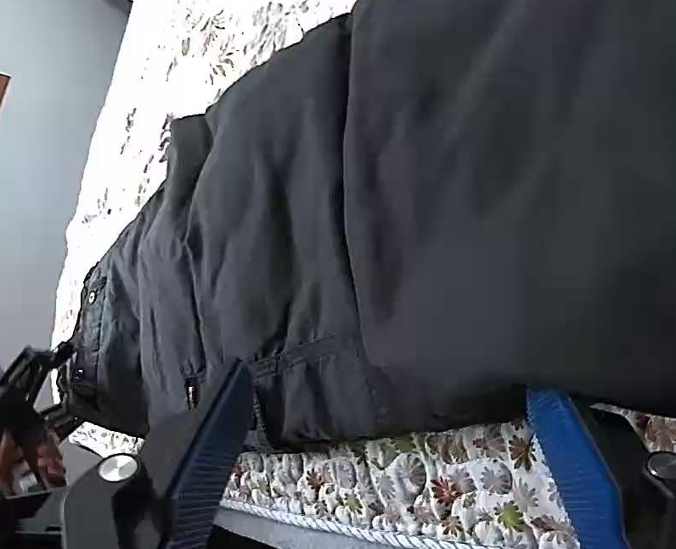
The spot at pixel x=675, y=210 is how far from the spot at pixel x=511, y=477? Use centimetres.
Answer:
13.3
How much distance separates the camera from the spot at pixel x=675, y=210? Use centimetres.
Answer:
10.8
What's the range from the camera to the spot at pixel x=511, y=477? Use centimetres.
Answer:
19.6
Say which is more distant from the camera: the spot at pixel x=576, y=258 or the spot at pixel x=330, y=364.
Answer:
spot at pixel x=330, y=364
